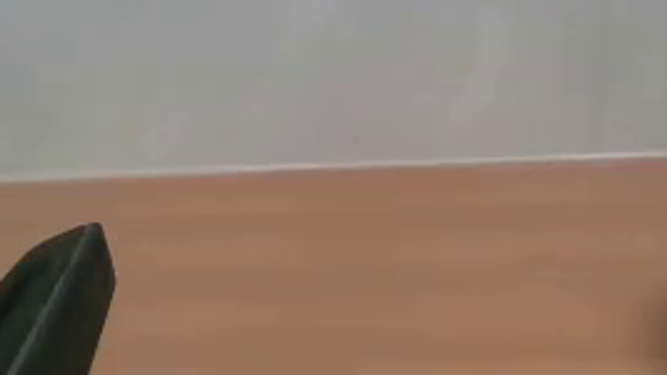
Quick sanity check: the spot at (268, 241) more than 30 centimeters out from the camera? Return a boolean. true
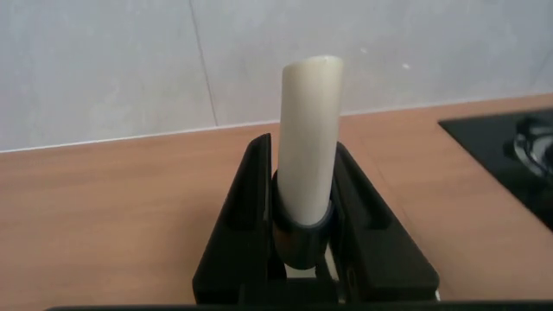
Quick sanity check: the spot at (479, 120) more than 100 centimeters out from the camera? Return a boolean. false
